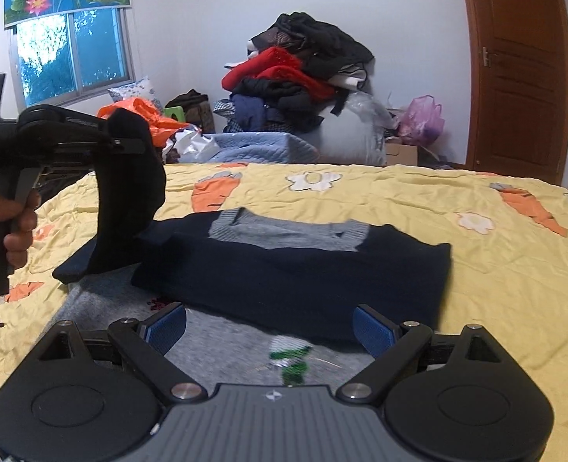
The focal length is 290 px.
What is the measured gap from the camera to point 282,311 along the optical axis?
0.811 feet

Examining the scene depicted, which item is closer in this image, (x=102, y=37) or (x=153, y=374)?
(x=153, y=374)

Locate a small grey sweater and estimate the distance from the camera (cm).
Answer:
(236, 346), 23.0 cm

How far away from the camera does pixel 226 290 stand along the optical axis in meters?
0.275

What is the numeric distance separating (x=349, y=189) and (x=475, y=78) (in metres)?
1.910

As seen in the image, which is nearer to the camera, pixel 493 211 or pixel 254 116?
pixel 493 211

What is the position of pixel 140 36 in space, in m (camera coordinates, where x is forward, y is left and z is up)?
(2.040, 1.330, 1.867)

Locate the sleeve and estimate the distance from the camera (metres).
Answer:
(129,207), 0.293 metres

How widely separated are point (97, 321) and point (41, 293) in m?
0.154

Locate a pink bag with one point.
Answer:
[420,117]

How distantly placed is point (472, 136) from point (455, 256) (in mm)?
2008

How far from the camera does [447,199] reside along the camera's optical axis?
0.426 metres

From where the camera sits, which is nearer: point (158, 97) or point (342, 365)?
point (342, 365)

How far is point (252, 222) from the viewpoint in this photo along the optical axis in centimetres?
41.7

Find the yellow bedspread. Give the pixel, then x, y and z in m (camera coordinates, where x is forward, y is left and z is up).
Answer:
(489,258), at (0.291, -0.254, -0.031)

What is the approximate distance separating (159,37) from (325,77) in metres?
1.884

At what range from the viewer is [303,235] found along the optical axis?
364 millimetres

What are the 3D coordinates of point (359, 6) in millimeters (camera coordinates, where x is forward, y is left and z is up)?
(1615, -576, 1656)

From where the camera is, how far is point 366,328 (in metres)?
0.112

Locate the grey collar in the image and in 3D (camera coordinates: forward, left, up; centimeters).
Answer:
(284,230), at (37.3, 0.0, 0.1)

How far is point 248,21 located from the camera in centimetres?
198.2

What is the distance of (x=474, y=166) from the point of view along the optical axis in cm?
181.0
